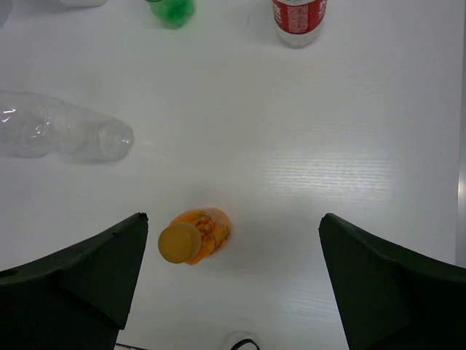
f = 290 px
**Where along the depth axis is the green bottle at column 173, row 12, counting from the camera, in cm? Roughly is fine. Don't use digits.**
Forty centimetres

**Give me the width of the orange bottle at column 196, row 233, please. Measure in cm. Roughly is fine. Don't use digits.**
Five centimetres

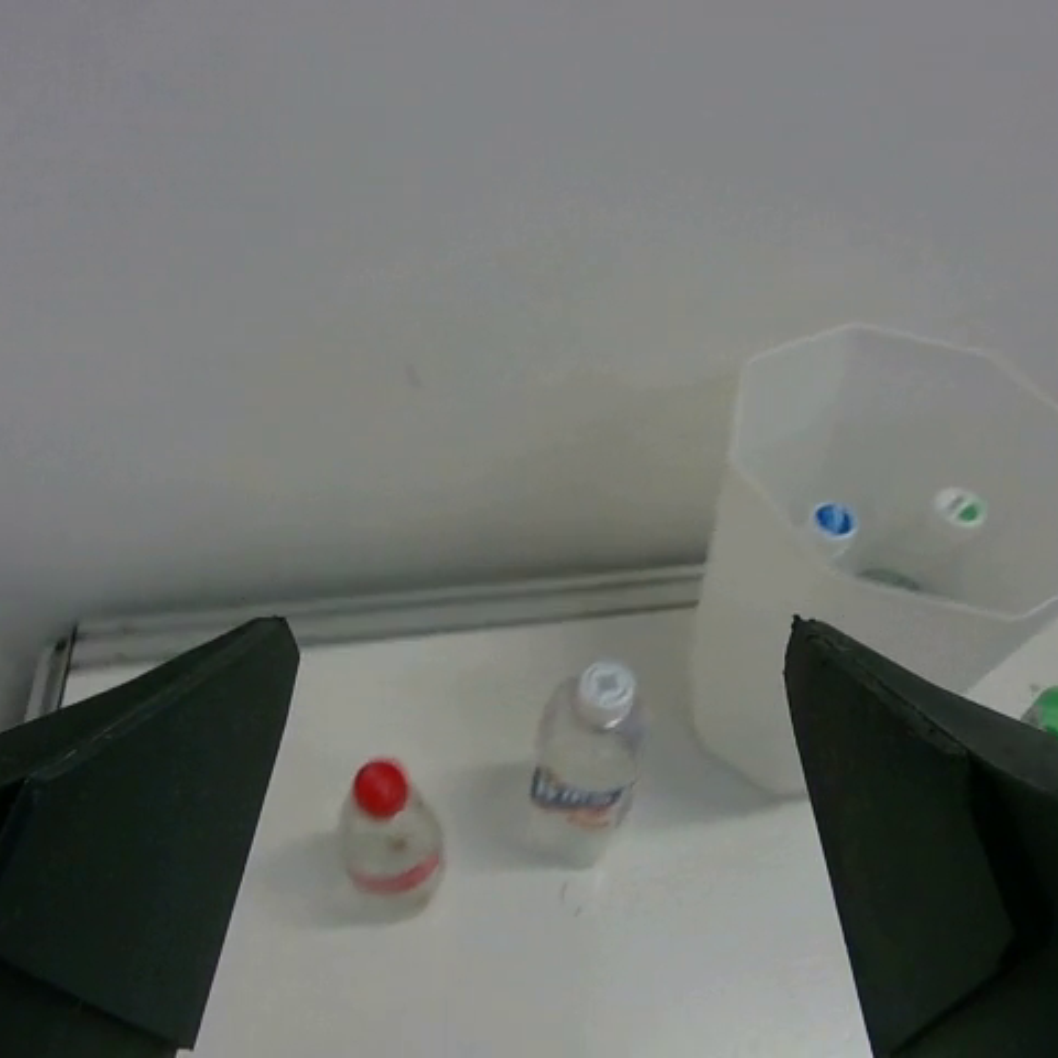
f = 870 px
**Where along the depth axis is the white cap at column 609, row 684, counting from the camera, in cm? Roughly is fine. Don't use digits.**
Forty-seven centimetres

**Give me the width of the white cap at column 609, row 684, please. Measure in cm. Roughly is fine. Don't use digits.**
Three centimetres

